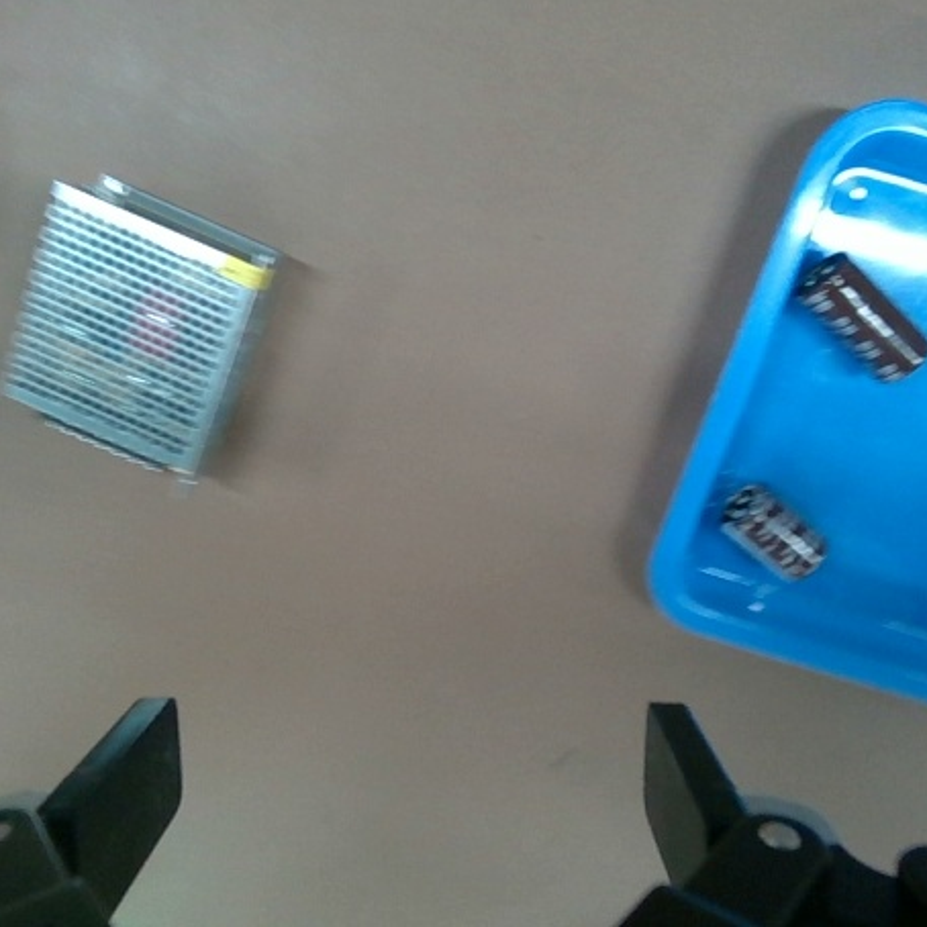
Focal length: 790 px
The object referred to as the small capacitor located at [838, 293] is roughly 65 millimeters long.
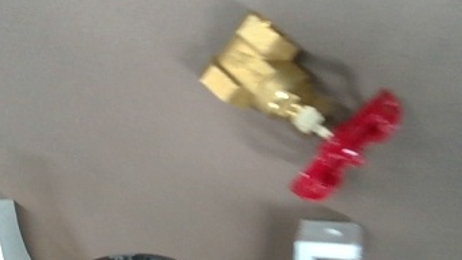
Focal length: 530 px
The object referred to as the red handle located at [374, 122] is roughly 50 millimeters long.
